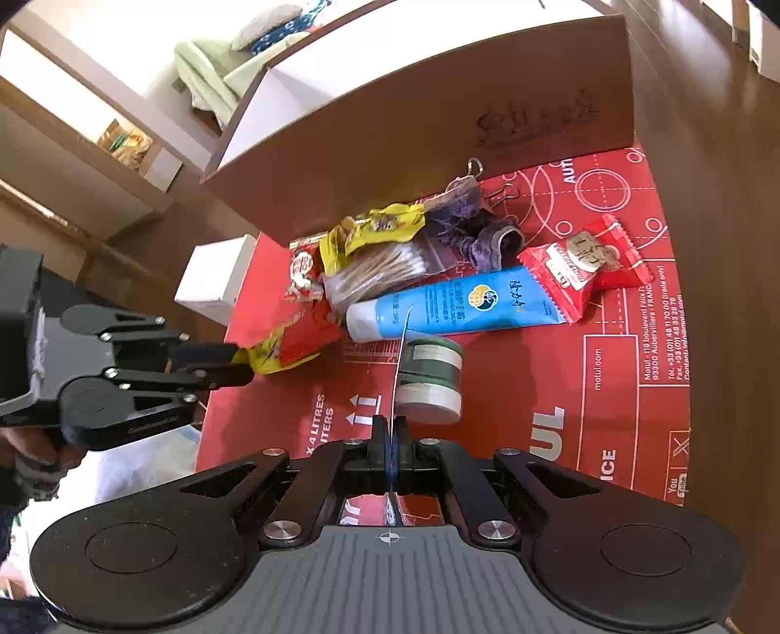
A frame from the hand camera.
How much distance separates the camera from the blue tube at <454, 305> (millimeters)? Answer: About 214 millimeters.
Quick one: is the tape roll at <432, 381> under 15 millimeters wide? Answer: Nope.
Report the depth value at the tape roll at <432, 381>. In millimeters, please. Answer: About 140 millimeters.
